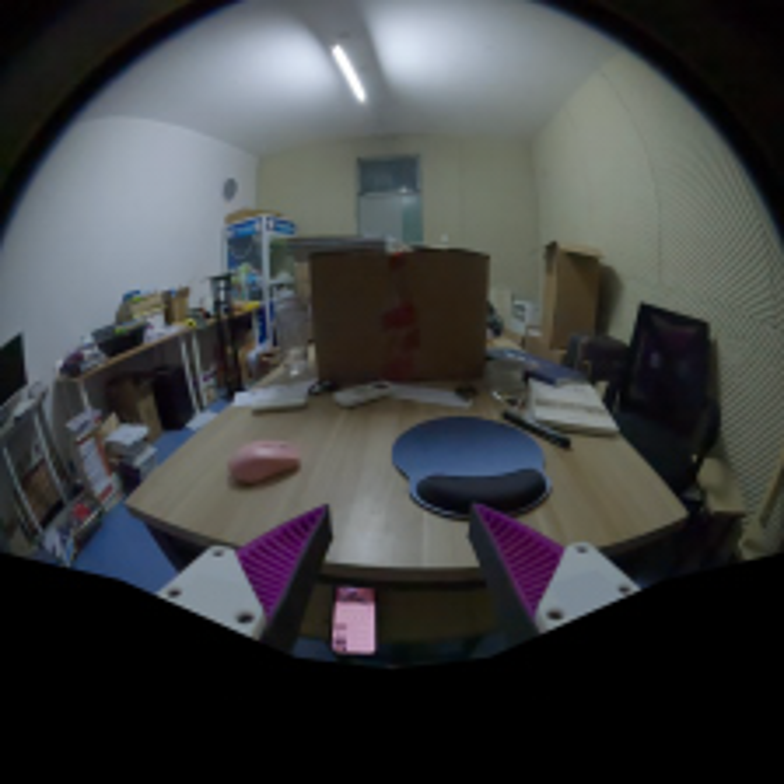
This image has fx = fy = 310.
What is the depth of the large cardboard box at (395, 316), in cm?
73.4
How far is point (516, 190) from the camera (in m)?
3.205
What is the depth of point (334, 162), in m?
3.327
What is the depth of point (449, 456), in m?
0.428
